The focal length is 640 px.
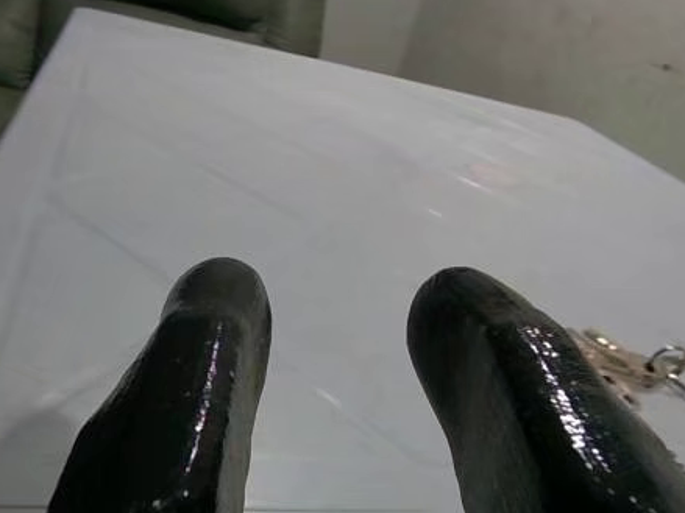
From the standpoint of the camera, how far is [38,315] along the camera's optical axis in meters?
0.223

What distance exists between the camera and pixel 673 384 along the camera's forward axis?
32.3 cm

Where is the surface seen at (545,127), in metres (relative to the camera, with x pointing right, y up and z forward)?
(0.274, 0.177, 0.876)

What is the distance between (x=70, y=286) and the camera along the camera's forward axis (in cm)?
24.5

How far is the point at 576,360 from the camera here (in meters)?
0.075

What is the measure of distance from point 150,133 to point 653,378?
1.097 ft

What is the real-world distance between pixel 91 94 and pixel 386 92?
0.417 metres

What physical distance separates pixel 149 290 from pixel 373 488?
12.1 cm

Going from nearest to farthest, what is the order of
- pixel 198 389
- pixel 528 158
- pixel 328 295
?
pixel 198 389 → pixel 328 295 → pixel 528 158

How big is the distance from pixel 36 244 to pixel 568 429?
9.93 inches

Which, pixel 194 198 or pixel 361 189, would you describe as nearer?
pixel 194 198

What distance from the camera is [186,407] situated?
6.3cm

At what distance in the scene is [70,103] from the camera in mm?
435

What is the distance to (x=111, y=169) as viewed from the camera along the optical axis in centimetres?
35.5

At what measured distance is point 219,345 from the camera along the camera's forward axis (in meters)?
0.071

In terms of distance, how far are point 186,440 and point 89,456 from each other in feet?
0.033

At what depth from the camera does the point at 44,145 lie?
357mm

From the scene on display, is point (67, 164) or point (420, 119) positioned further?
point (420, 119)

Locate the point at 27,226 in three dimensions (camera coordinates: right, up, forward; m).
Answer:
(-0.140, 0.013, 0.273)

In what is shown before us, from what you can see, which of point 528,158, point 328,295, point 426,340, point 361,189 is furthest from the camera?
point 528,158

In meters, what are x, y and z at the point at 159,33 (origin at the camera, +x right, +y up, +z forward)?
(-0.215, 0.264, 0.728)

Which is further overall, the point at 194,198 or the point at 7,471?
the point at 194,198

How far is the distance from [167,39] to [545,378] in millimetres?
737
